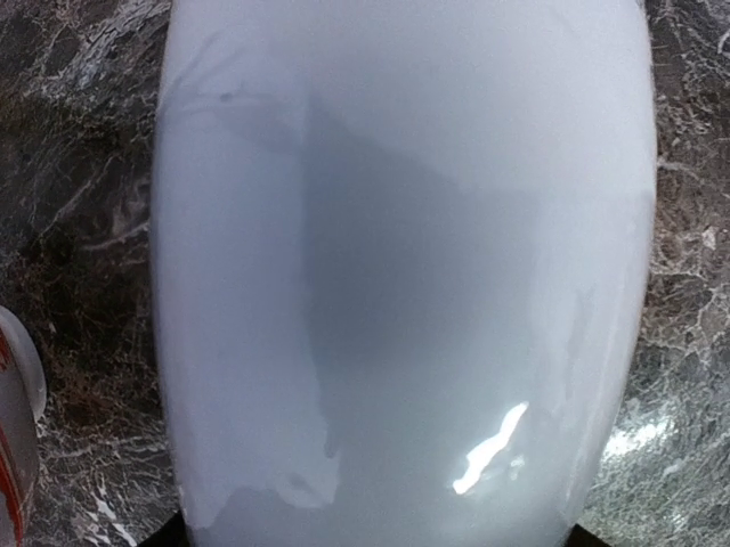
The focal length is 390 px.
Please report the distance between the lens and point (95, 33). Give it in millimeters. A rough figure will do. Leave out the unit.
88
I want to know how far point (90, 319) is from the camera. Give it in millimeters. A rough figure will do. Leave out the unit.
101
Measure the straight-line distance from point (95, 33) to point (39, 106). Give it in millimeters. A rough figure will do. Leave out the unit.
31
What's the depth of point (80, 325) in this frame (millimeters)? A rough figure will do. Leave out the unit.
102
Does point (63, 316) sit beyond the 46 millimetres mark from the camera? Answer yes or no.
Yes
Camera distance of point (129, 96) (millimeters)? A rough figure will do. Leave out the unit.
91
what depth is point (39, 106) at
Give it in millimeters. A rough figure will do. Leave out the unit.
93
What's the z-distance of point (143, 198) from the camera (millimeters)? A rough figure will do. Leave out the unit.
95
